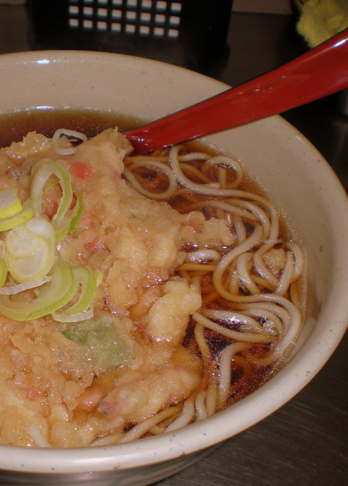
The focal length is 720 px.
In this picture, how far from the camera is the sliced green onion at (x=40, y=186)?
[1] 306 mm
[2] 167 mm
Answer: 1
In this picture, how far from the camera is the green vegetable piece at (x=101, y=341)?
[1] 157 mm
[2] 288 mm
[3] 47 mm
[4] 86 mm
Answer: 2
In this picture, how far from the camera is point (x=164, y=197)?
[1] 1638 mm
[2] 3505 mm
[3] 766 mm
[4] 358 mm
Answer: 4
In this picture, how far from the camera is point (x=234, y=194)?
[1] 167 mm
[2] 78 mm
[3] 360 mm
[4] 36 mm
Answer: 3
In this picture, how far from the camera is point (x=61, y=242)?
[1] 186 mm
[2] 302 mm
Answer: 2
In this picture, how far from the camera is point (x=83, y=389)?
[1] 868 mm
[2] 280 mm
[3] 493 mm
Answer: 2
